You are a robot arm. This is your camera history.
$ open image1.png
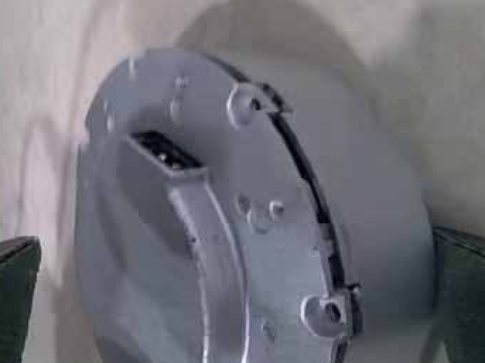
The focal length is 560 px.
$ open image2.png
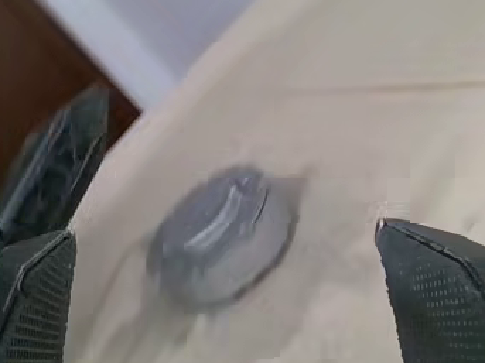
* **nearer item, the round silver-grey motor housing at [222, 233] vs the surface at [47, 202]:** surface at [47, 202]
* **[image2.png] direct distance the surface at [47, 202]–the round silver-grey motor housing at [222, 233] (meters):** 0.123
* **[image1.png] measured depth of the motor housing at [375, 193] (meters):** 0.092
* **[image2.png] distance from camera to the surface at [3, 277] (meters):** 0.074
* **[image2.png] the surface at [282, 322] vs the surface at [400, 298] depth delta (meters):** 0.182
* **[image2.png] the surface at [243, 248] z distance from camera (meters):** 0.318
